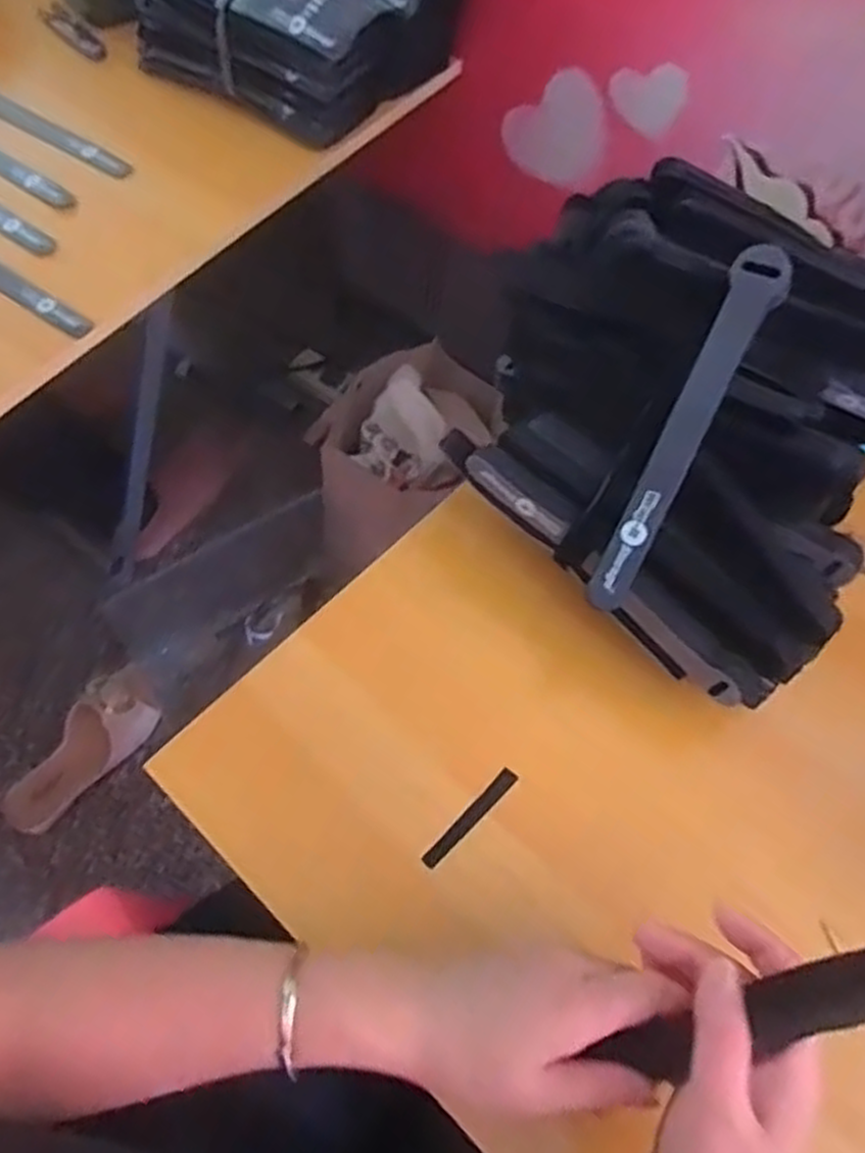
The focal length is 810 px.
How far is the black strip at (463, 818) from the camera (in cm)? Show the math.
Edge pixels: (513, 772), (424, 866)
Real size ≈ 7.5 cm
Size in pixels = √((513 - 424)² + (866 - 772)²) = 129 px
Depth = focal length · real size / size in pixels = 810 · 7.5 / 129 = 47.1 cm
